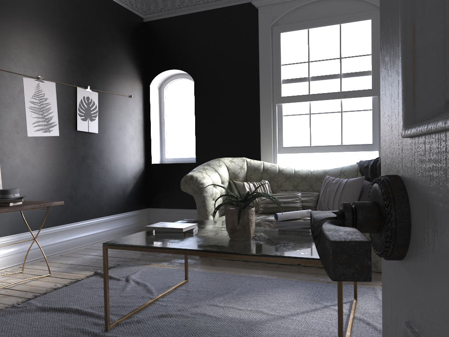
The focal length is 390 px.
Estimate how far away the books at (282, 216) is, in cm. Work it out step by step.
Edges: (261, 219), (310, 213)
Actual size ≈ 35.1 cm
Size in the image = √((310 - 261)² + (219 - 213)²) = 49 px
Distance = focal length × actual size / size in the image = 390 × 35.1 / 49 = 279.4 cm
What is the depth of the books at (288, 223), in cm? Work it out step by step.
Edges: (270, 222), (310, 222)
Actual size ≈ 28.2 cm
Size in the image = 310 - 270 = 40 px
Distance = focal length × actual size / size in the image = 390 × 28.2 / 40 = 274.9 cm
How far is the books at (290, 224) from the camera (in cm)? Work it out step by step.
Edges: (266, 224), (310, 223)
Actual size ≈ 31.1 cm
Size in the image = √((310 - 266)² + (224 - 223)²) = 44 px
Distance = focal length × actual size / size in the image = 390 × 31.1 / 44 = 275.7 cm
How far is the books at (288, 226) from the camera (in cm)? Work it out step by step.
Edges: (261, 225), (310, 228)
Actual size ≈ 34.9 cm
Size in the image = √((310 - 261)² + (228 - 225)²) = 49 px
Distance = focal length × actual size / size in the image = 390 × 34.9 / 49 = 277.8 cm
